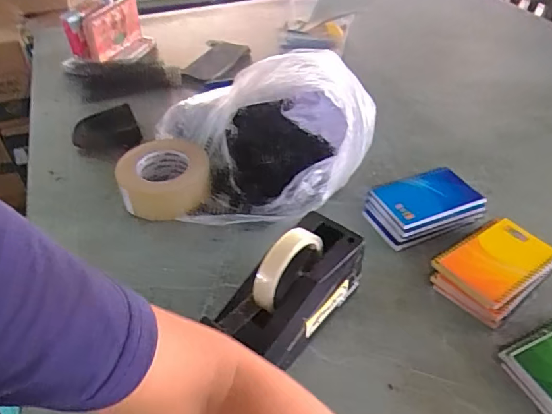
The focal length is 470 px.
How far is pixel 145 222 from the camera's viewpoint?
2.266 feet

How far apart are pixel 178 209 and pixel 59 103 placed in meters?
0.497

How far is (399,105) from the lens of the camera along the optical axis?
968 mm

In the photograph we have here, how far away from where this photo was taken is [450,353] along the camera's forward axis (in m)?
0.505

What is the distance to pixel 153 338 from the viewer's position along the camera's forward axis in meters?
0.269

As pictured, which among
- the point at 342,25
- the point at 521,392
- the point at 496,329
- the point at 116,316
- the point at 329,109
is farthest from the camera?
the point at 342,25

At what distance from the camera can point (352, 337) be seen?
524 mm

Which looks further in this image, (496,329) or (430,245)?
(430,245)

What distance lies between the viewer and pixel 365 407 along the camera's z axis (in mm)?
460

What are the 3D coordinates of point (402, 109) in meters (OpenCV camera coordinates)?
(0.265, -0.203, 0.972)

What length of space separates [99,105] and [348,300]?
70.0 cm

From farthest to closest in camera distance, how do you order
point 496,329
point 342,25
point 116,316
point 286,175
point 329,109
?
1. point 342,25
2. point 329,109
3. point 286,175
4. point 496,329
5. point 116,316

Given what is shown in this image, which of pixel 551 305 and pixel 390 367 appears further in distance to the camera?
pixel 551 305

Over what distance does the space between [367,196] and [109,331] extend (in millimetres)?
487

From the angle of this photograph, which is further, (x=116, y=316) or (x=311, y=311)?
(x=311, y=311)

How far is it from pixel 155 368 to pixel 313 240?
251 mm

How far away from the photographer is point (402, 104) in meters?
0.970

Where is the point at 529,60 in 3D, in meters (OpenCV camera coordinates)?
(0.557, -0.321, 1.024)

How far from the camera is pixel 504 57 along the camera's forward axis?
3.472 feet

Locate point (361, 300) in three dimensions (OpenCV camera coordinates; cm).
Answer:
(10.3, 11.4, 56.5)

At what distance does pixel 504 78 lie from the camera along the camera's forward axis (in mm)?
1009

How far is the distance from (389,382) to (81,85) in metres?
0.904

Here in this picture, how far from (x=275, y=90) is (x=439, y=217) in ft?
0.969
